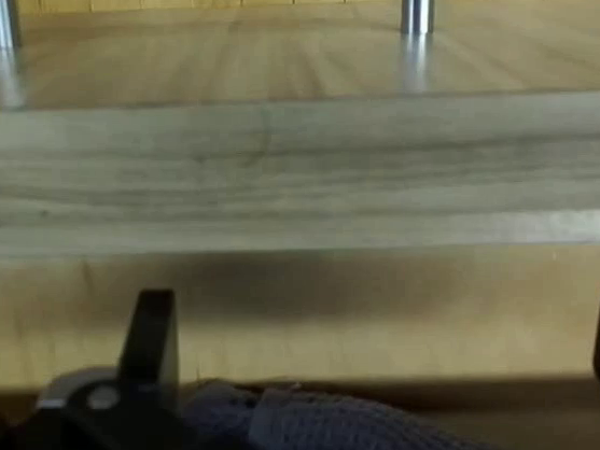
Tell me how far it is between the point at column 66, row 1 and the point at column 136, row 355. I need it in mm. Roughly 137 mm
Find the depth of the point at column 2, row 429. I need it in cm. Roughly 10.6 cm
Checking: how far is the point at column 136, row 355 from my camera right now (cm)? Roughly 12.8 cm
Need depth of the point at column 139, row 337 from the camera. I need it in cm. Roughly 13.5 cm
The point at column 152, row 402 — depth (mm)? Roughly 116 mm
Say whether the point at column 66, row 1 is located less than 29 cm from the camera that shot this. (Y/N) Y
